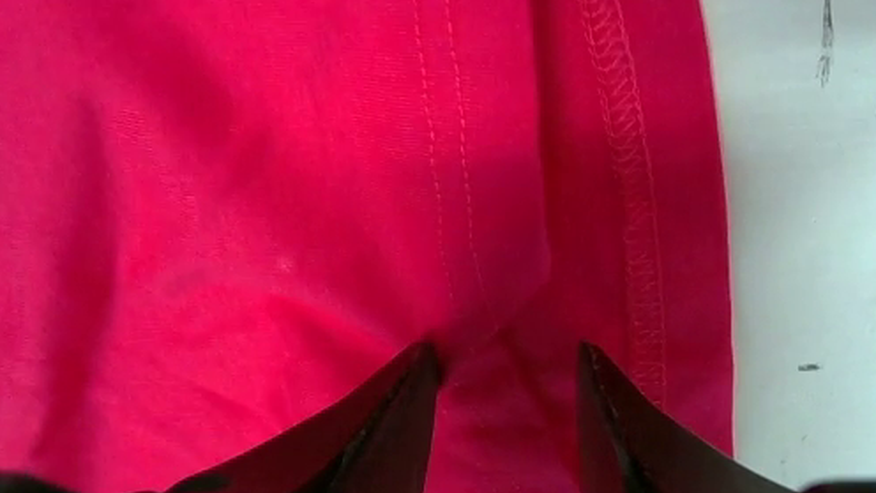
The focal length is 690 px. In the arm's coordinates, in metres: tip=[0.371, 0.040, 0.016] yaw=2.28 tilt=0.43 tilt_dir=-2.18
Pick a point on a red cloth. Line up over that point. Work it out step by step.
Red cloth: pixel (315, 108)
Spot straight below the gripper: (507, 349)
Gap right in the picture: about -0.037 m
Gap up in the picture: about 0.052 m
Picture right, in the arm's axes = (cos(yaw), sin(yaw)) = (cos(2.28), sin(2.28)) = (-0.651, 0.759)
Picture up, in the arm's axes = (-sin(yaw), cos(yaw)) = (-0.759, -0.651)
Move = gap right * picture right + gap up * picture up = -0.037 * (-0.651, 0.759) + 0.052 * (-0.759, -0.651) = (-0.015, -0.062) m
Target = tip + move = (0.371, 0.040) + (-0.015, -0.062) = (0.356, -0.022) m
Distance to move = sqrt((-0.015)^2 + (-0.062)^2) = 0.064 m
Lined up already (within 0.02 m)? 0.064 >= 0.02, so no
